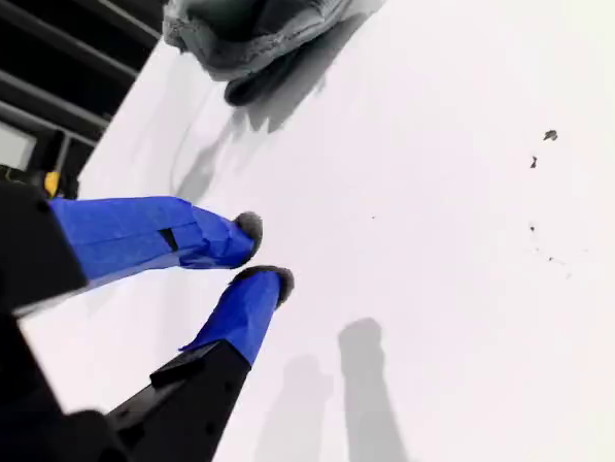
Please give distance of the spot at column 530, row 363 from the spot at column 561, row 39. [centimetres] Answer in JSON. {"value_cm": 8.8}
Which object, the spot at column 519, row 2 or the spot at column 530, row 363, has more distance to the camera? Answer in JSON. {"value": "spot at column 519, row 2"}
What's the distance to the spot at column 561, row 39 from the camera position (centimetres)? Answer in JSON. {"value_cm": 12.9}
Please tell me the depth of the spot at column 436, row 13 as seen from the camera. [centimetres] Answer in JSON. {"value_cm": 17.4}
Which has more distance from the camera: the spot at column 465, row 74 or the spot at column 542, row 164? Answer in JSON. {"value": "spot at column 465, row 74"}
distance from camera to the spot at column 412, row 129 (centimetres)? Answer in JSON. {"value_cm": 16.5}
